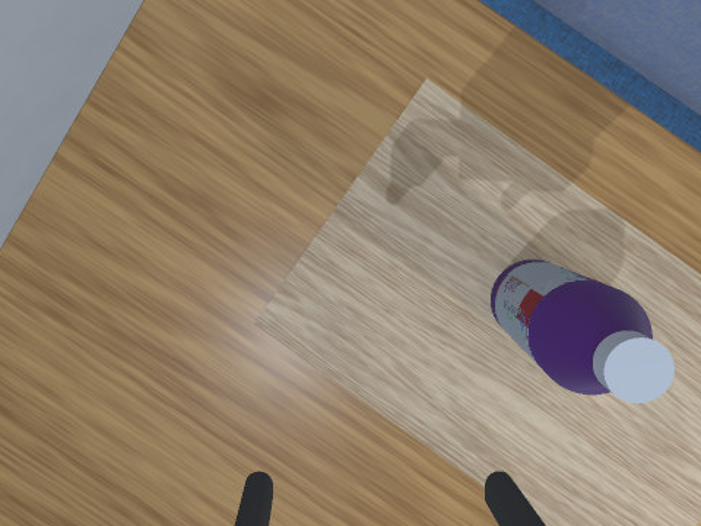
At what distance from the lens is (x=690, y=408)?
1.402 ft

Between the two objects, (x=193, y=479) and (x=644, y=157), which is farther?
(x=193, y=479)

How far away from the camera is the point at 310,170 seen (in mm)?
416

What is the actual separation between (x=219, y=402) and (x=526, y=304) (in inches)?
9.73

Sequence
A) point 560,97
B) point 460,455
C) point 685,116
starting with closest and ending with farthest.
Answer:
point 560,97 → point 460,455 → point 685,116

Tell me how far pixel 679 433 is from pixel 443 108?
0.298 meters

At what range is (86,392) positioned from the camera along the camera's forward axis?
44.4 centimetres

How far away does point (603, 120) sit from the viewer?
1.328 feet

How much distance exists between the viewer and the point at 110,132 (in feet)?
1.368

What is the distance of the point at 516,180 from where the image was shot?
41.1 cm

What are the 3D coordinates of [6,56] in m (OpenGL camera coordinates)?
(-0.335, 0.201, -0.533)

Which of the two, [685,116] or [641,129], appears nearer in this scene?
[641,129]

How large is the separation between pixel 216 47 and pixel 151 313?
0.679 ft

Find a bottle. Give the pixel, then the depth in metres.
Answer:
[581,332], 0.282 metres

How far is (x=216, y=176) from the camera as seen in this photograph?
41.9 cm

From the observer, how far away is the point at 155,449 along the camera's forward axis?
448 millimetres

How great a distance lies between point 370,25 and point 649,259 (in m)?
0.261

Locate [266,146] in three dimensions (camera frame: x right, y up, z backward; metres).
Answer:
(-0.063, 0.086, -0.415)
